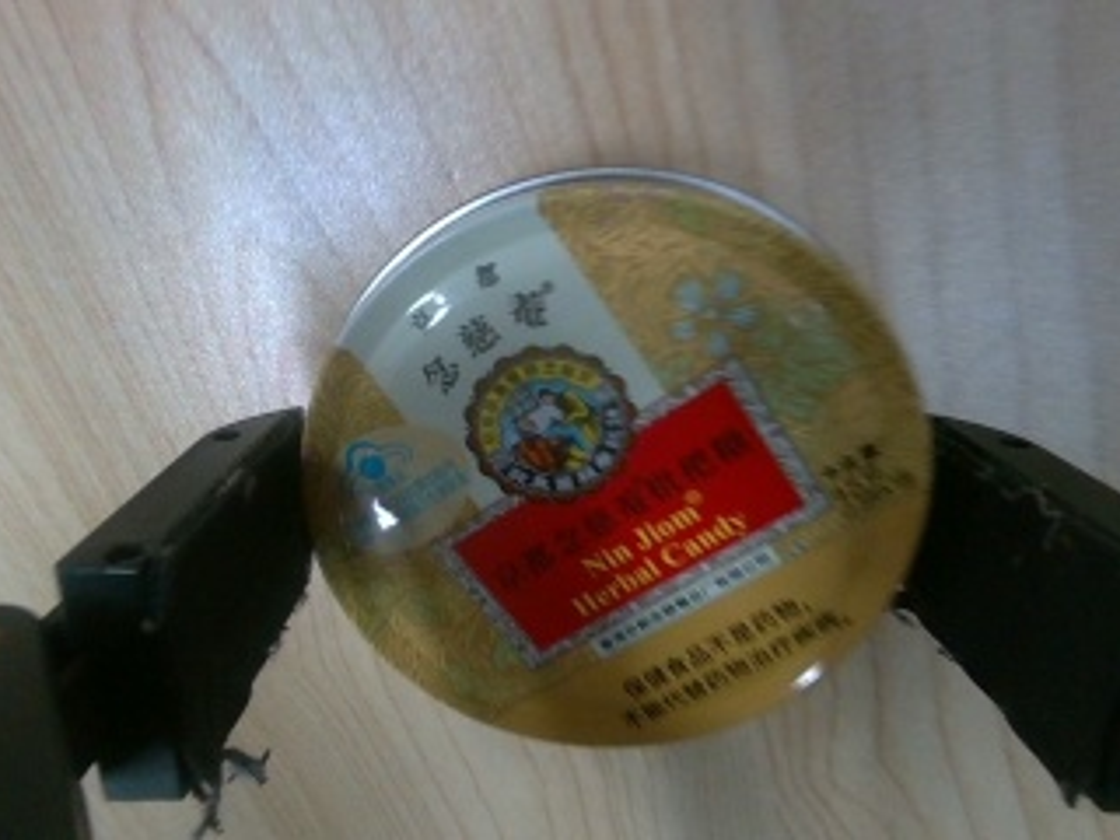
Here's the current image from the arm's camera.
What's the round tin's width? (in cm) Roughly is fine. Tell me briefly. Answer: The round tin measures 6 centimeters across.
